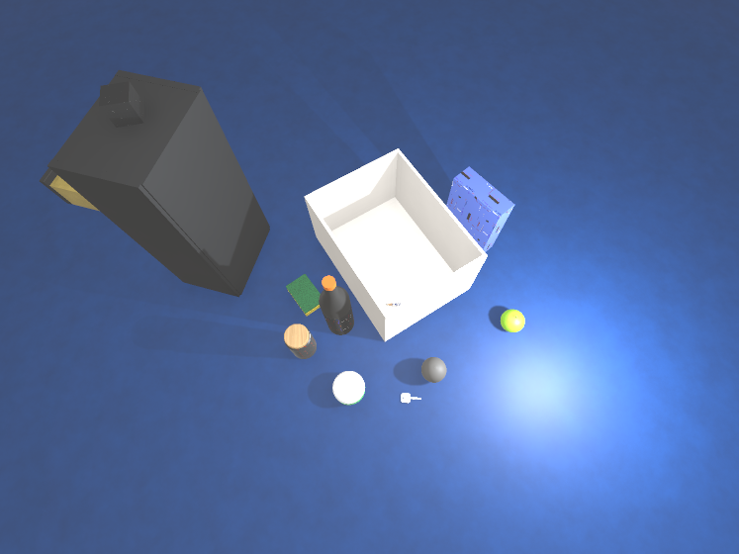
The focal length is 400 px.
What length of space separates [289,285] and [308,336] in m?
0.222

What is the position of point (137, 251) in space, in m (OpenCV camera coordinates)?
(-0.724, -0.079, 1.259)

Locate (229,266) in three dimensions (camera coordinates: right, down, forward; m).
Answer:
(-0.375, -0.028, 1.075)

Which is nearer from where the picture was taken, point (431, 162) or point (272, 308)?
point (272, 308)

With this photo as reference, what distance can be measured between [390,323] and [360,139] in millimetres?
744

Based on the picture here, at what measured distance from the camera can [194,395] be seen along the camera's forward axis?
107.9cm

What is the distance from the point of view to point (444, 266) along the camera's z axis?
47.55 inches

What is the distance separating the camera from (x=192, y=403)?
3.514 ft

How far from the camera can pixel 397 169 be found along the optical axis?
1.181 meters

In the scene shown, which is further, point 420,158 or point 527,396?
point 420,158

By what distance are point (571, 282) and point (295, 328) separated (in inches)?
32.19

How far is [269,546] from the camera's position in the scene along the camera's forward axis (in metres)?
0.936

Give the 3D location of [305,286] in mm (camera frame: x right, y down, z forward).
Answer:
(-187, 27, 1166)

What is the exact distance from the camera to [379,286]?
118.8 cm

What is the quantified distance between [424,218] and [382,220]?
15.7 centimetres

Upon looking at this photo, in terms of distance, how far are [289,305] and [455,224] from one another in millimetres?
529

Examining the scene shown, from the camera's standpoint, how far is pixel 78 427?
1054 millimetres

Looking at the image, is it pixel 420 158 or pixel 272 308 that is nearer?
pixel 272 308

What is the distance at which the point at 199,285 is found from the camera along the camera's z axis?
3.913 feet

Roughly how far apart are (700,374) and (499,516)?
677mm

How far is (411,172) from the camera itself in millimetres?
1105
